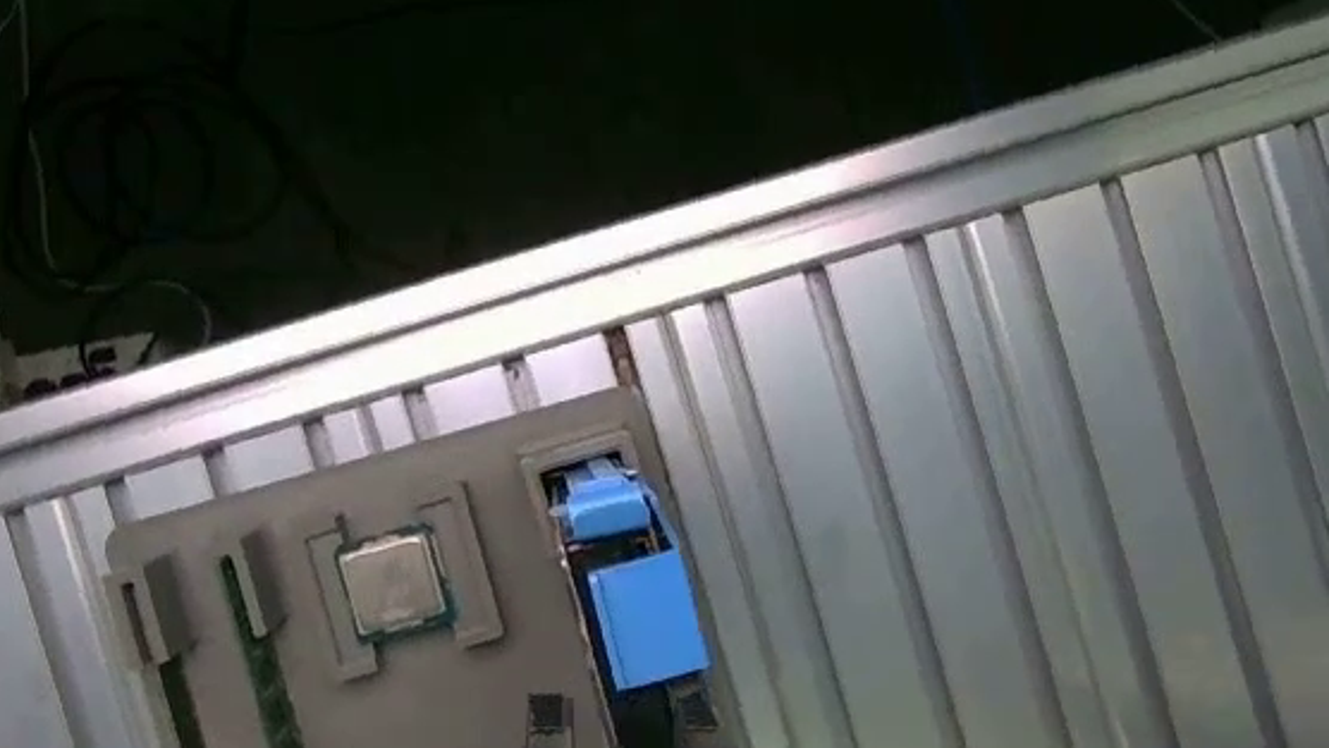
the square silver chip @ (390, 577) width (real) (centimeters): 3.4
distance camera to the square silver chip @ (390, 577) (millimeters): 339
